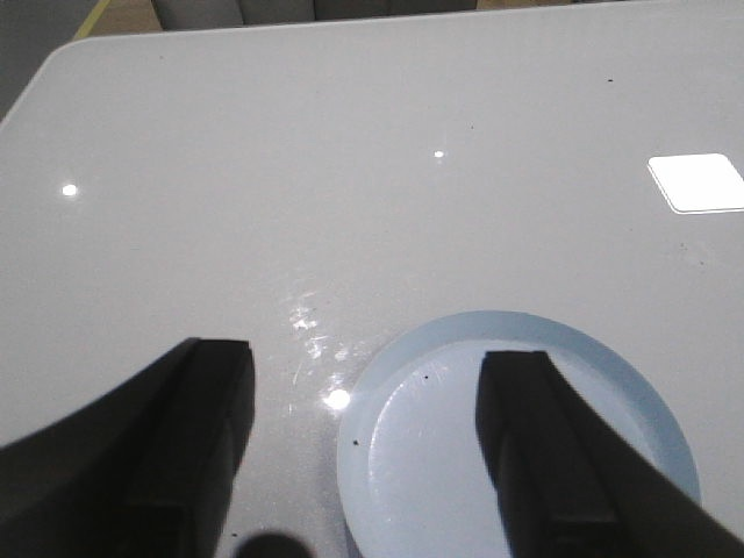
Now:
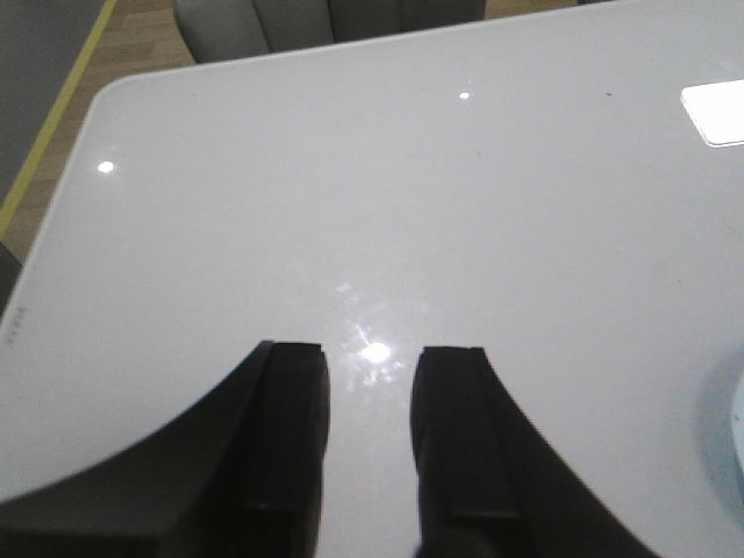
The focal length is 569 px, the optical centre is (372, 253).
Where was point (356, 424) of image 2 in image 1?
[320, 396]
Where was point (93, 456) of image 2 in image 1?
out of view
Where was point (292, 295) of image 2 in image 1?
[254, 254]
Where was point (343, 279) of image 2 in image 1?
[316, 240]
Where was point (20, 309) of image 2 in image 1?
out of view
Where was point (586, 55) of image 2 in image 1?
[589, 48]
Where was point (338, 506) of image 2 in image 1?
[290, 490]
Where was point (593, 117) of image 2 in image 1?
[598, 103]
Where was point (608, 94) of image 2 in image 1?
[613, 84]
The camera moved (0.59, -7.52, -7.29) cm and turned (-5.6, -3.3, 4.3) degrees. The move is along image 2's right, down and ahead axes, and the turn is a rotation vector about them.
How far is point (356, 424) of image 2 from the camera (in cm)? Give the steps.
Same point in image 1: (320, 396)
Lens distortion: small
With the camera's turn undone = (320, 396) rotated by (5.6, 3.3, -4.3) degrees = (362, 340)
Disparity in y = 340 - 424 = -84 px
Pixels from centre = 340 - 253 = 87 px
Depth = (focal length * move down - pixels from centre * move ahead) / disparity = (569 * (-7.52) - 87 * (-7.29)) / (-84) = (-4278.88 - (-634.23)) / (-84) = -3644.65 / (-84) = 43.4 cm
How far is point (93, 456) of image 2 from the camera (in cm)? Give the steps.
Same point in image 1: out of view, so can't triangulate
Depth ≈ 44.7 cm
